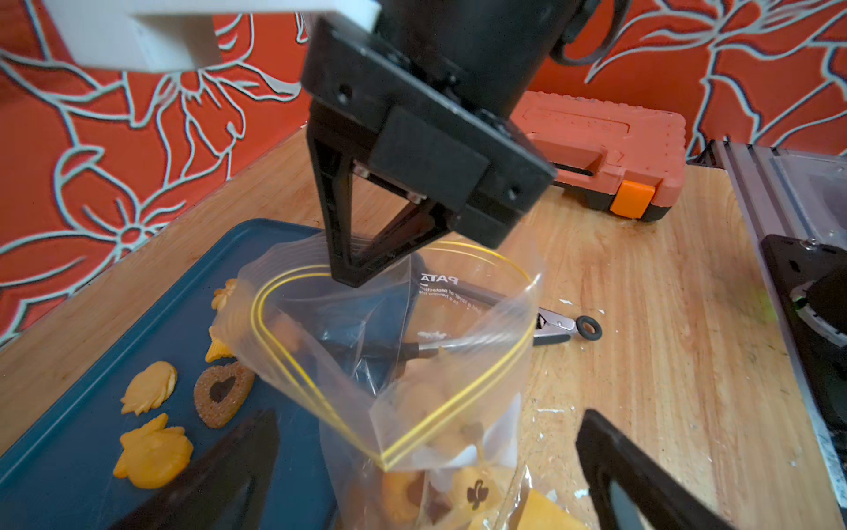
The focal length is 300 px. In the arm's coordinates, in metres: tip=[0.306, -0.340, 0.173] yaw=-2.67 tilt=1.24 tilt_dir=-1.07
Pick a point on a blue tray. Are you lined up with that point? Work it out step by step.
Blue tray: at (89, 501)
Going straight down, the gripper lands at: (448, 497)
Gap right in the image ≈ -0.258 m
Gap up in the image ≈ 0.002 m
Image right, in the arm's axes = (cos(yaw), sin(yaw)) = (cos(-2.67), sin(-2.67)) = (-0.891, -0.454)
Image up, in the arm's axes = (-sin(yaw), cos(yaw)) = (0.454, -0.891)
Move = gap right × image right + gap up × image up = -0.258 × (-0.891, -0.454) + 0.002 × (0.454, -0.891) = (0.231, 0.115) m
Target = tip + move = (0.306, -0.340) + (0.231, 0.115) = (0.537, -0.225) m
Distance to move = √(0.231² + 0.115²) = 0.258 m
Lined up (within 0.02 m)? 0.258 ≥ 0.02, so no
